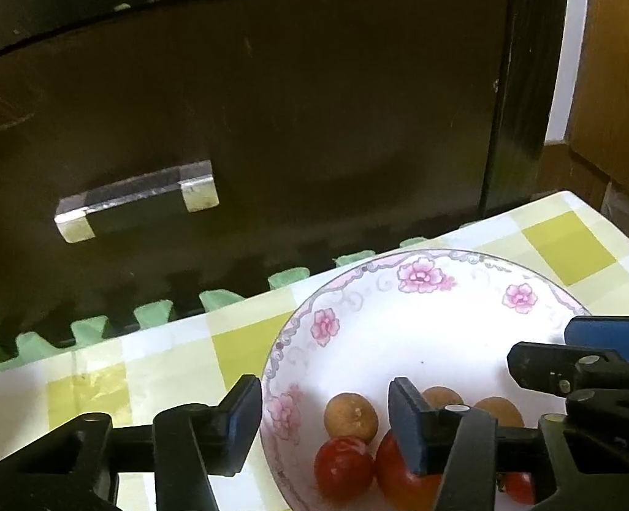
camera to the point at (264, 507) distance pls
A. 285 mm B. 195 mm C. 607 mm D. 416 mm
B
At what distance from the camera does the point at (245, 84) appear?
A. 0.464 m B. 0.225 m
B
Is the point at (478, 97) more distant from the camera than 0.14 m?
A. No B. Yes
B
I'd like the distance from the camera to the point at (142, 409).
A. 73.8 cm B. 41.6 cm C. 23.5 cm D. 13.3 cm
C
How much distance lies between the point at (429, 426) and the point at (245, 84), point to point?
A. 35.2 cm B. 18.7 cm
B
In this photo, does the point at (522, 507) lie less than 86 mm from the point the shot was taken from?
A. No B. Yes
A
